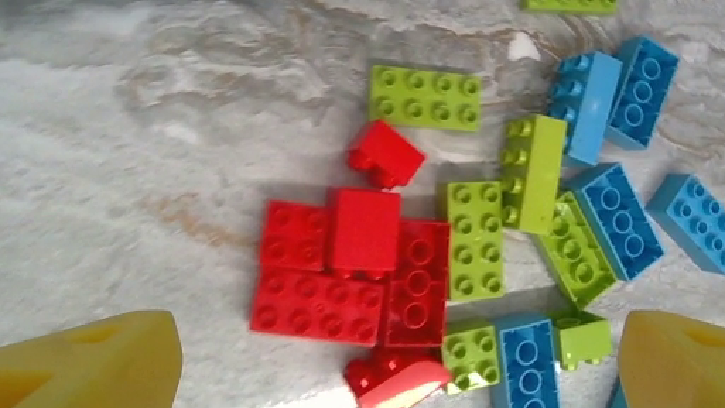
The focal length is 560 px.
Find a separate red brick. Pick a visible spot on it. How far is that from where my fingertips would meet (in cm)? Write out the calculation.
Where the fingertips would meet: pixel (399, 341), depth: about 9.3 cm
Separate red brick: pixel (385, 154), depth: about 27.6 cm
Forward = object depth - fingertip depth = 27.6 - 9.3 = 18.3 cm
Right of the fingertips: about -0.4 cm
Down from the fingertips: about -2.5 cm
Distance = sqrt(forward^2 + right^2 + down^2) = sqrt(18.3^2 + (-0.4)^2 + (-2.5)^2) = 18.5 cm
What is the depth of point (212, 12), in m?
0.29
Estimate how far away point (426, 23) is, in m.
0.32
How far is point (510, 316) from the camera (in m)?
0.31
